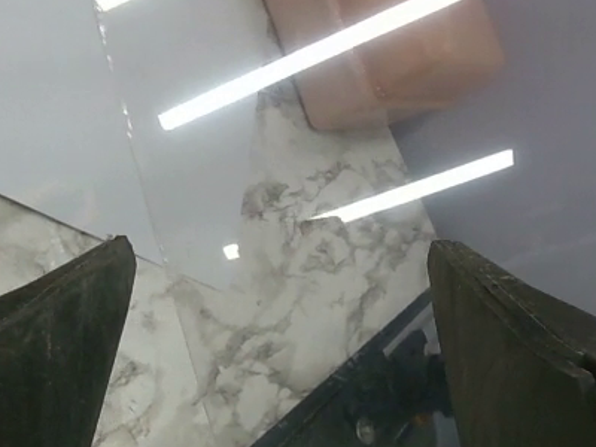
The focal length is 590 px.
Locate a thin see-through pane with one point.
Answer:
(218, 160)

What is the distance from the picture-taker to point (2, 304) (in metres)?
0.099

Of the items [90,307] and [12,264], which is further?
[12,264]

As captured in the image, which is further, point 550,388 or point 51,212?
point 51,212

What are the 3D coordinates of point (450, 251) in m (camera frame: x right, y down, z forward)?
(0.035, 0.006, 0.132)

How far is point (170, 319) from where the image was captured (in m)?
0.511

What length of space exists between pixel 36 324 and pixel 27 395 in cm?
1.1

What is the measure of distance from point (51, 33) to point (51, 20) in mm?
14

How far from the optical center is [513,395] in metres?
0.093

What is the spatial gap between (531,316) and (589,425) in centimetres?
2.5

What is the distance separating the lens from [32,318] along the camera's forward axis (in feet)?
0.314

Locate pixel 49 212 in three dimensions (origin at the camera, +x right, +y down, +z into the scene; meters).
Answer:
(-0.193, -0.009, 0.457)

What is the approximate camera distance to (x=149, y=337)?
0.492m

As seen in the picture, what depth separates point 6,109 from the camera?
45.5 cm

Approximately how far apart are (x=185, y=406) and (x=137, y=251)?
13.6cm

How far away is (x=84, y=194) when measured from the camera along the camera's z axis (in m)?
0.483

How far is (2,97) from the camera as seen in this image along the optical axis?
454 mm

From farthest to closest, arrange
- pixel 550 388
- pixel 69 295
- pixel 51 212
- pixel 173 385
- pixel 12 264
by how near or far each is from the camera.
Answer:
pixel 173 385 > pixel 51 212 > pixel 12 264 > pixel 69 295 > pixel 550 388
